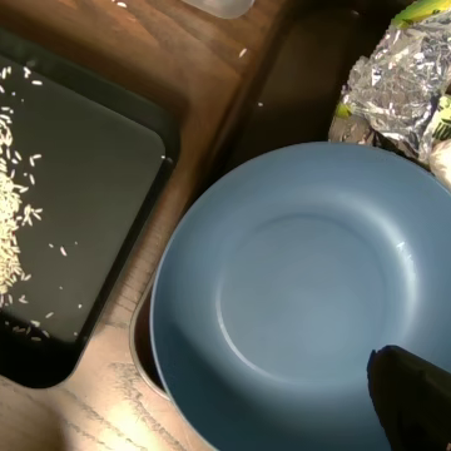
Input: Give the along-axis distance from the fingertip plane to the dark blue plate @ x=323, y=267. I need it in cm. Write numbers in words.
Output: Seventeen centimetres.
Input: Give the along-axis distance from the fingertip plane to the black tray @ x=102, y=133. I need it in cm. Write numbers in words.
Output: Twenty centimetres.
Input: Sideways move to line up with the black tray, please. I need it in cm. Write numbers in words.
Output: Left: five centimetres.
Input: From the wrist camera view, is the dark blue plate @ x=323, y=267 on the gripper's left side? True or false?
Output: False.
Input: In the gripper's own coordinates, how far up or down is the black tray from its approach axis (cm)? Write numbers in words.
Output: Up: one centimetre.
